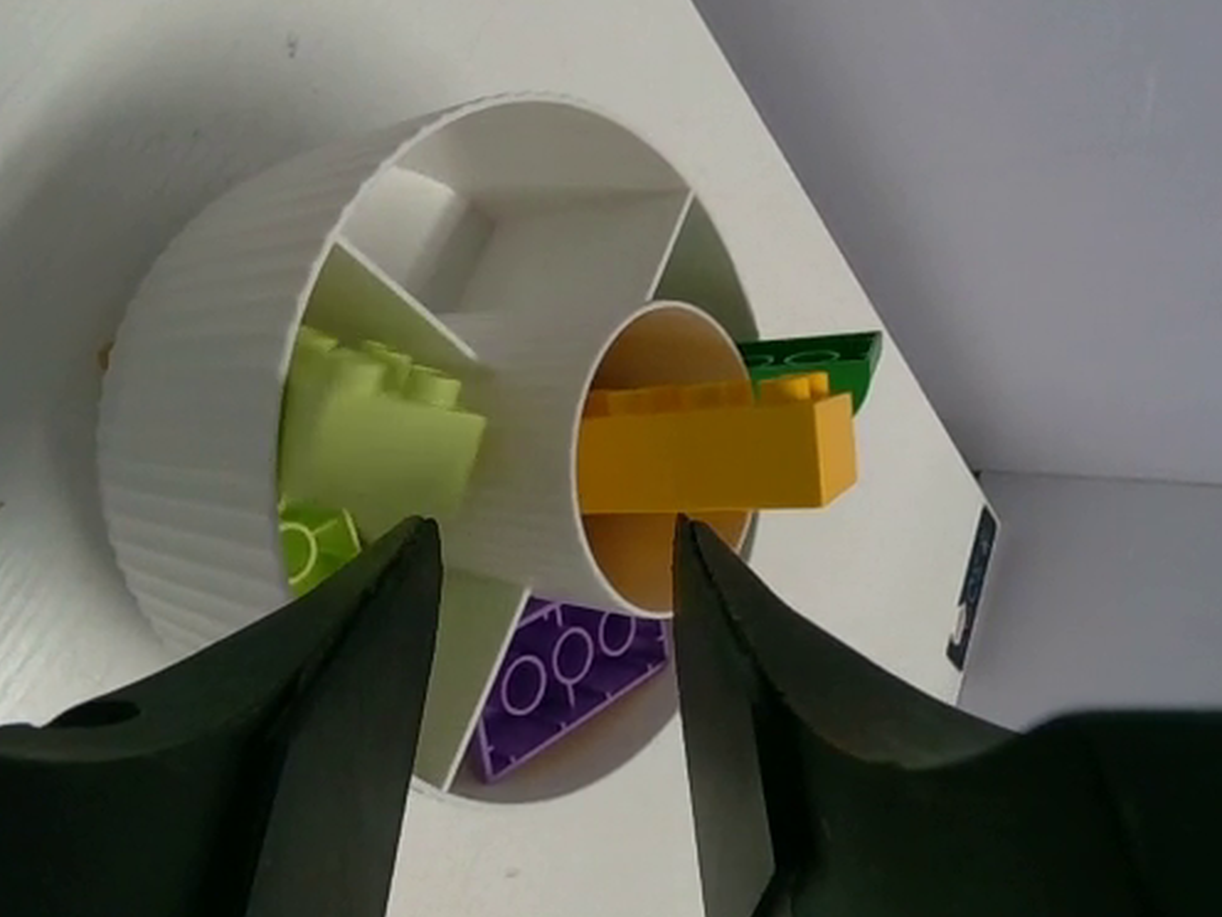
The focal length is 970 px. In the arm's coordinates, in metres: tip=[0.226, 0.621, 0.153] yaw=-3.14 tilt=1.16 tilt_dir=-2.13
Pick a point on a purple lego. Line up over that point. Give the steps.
Purple lego: pixel (575, 659)
Spot straight below the gripper: (149, 498)
Gap right in the image: about 0.061 m
Gap up in the image: about -0.036 m
Image right, in the arm's axes = (cos(yaw), sin(yaw)) = (cos(-3.14), sin(-3.14)) = (-1.000, -0.002)
Image up, in the arm's axes = (-sin(yaw), cos(yaw)) = (0.002, -1.000)
Move = gap right * image right + gap up * image up = 0.061 * (-1.000, -0.002) + (-0.036) * (0.002, -1.000) = (-0.061, 0.036) m
New position = tip + move = (0.226, 0.621) + (-0.061, 0.036) = (0.165, 0.657) m
Distance to move = sqrt((-0.061)^2 + 0.036^2) = 0.071 m
Lined up before moving (within 0.02 m)? 0.071 >= 0.02, so no
